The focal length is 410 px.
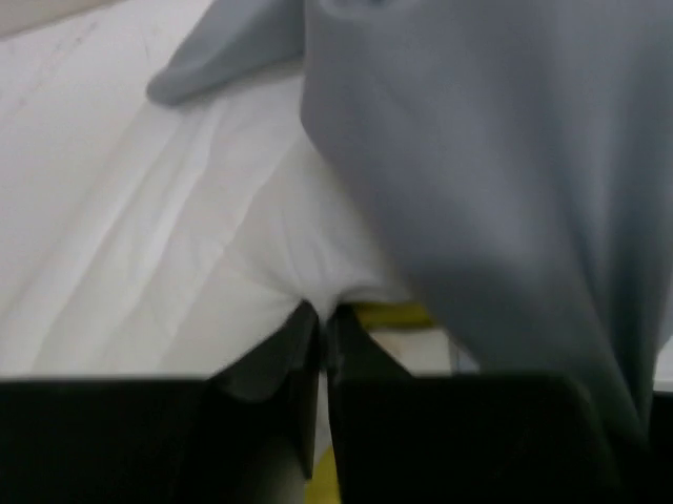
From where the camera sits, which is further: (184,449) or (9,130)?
(9,130)

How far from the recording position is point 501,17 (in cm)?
16.3

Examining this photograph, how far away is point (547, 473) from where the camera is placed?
29 millimetres

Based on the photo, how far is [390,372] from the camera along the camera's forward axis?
80 millimetres

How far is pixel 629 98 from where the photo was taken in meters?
0.15

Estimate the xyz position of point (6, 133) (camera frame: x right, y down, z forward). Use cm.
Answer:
(-38.6, -14.4, 47.2)

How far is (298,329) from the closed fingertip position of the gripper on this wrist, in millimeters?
44

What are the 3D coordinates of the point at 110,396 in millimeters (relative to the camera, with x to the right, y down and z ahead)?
(-18, 11, 32)

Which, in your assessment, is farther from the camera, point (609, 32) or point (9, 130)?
point (9, 130)

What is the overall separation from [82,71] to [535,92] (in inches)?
18.78

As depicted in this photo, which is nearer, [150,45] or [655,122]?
[655,122]

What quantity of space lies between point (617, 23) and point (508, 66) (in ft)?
0.13

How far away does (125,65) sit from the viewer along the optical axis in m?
0.42

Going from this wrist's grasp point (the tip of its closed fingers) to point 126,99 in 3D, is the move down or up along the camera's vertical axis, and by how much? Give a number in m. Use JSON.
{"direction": "up", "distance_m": 0.180}

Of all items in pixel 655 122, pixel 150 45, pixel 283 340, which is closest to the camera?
pixel 283 340

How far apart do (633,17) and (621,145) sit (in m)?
0.05

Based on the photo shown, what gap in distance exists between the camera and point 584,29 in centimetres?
15.4

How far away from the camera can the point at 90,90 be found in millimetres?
437

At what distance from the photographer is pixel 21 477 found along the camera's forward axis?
0.03 m

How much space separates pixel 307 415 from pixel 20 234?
1.643ft

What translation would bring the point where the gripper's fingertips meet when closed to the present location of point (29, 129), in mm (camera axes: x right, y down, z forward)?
(-345, -162, 311)

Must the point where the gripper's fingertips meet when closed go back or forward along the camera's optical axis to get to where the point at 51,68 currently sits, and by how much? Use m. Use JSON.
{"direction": "forward", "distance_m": 0.310}

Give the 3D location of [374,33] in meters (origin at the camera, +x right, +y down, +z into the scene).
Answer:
(0.016, -0.100, 0.181)

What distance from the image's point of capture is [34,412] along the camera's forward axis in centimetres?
3.2

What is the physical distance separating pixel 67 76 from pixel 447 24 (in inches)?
17.93

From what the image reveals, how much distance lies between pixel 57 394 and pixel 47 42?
590 mm

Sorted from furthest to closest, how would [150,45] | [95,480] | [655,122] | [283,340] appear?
1. [150,45]
2. [655,122]
3. [283,340]
4. [95,480]
